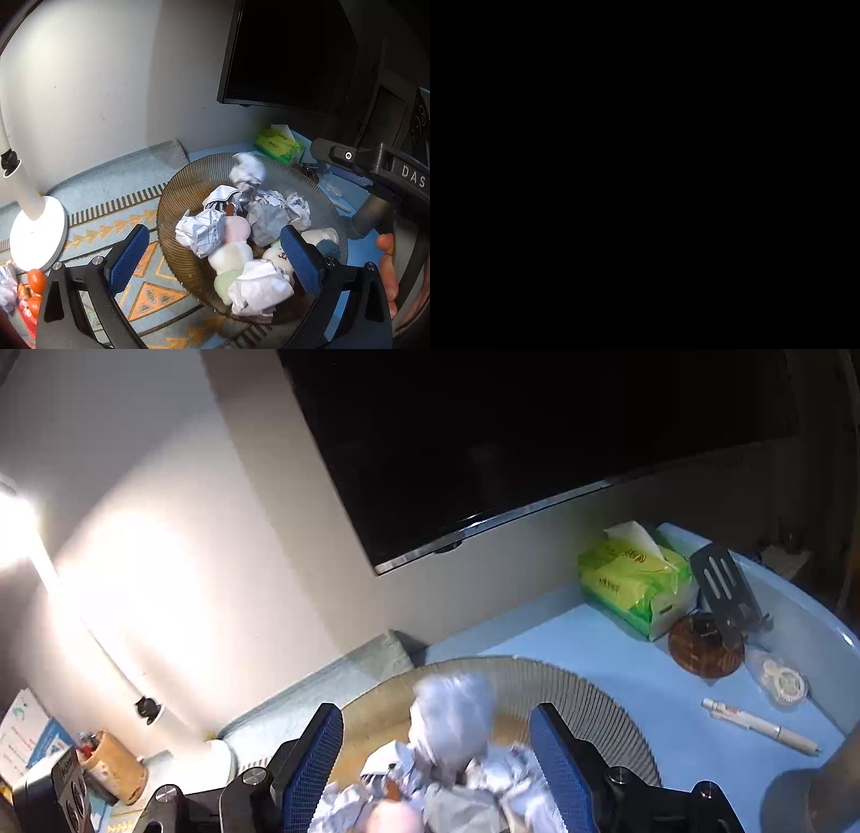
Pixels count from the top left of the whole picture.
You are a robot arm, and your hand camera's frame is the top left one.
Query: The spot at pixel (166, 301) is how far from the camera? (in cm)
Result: about 15.4 centimeters
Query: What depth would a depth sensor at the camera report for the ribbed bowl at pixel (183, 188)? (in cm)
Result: about 22.5 centimeters
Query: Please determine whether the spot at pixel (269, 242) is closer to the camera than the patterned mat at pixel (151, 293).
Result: no
